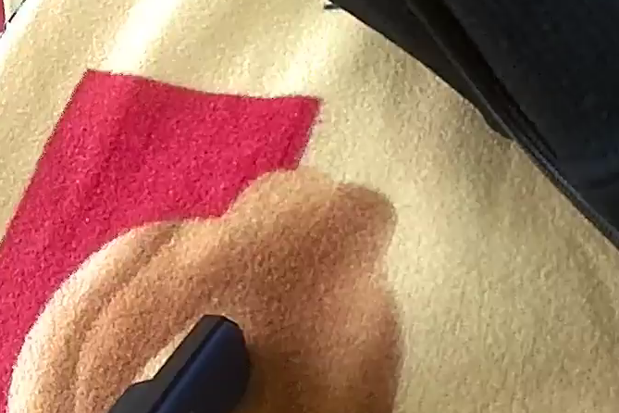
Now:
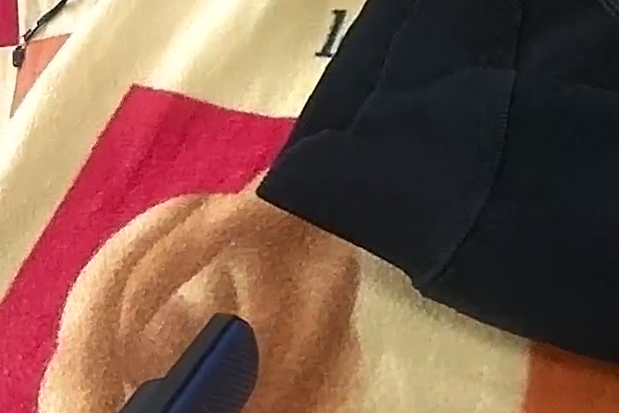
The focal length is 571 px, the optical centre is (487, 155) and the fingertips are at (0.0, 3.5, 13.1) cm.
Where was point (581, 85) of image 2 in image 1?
out of view
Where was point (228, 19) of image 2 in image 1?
out of view
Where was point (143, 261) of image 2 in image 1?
[99, 323]
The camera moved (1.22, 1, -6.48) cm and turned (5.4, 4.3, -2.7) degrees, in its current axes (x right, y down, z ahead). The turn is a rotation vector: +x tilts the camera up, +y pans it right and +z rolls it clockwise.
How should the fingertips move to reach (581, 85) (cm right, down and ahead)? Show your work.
Same point in image 1: out of view, so can't triangulate
Depth by eye ≈ 21.9 cm
Right of the camera = (x - centre x) * depth / focal length = (581 - 487) * 21.9 / 571 = 3.6 cm
Down from the camera = (y - centre y) * depth / focal length = (85 - 155) * 21.9 / 571 = -2.7 cm
Offset = (right, down, depth) - fingertips = (3.6, -2.7, 21.9) - (0.0, 3.5, 13.1) = (3.6, -6.2, 8.8) cm
Between the fingers? no
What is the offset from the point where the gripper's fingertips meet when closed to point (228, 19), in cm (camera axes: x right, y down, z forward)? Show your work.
Same point in image 1: out of view, so can't triangulate
Depth by eye ≈ 22.2 cm
Right of the camera ≈ -11.1 cm
Down from the camera ≈ -5.8 cm
Offset = (right, down, depth) - fingertips = (-11.1, -5.8, 22.2) - (0.0, 3.5, 13.1) = (-11.1, -9.3, 9.1) cm
Between the fingers? no
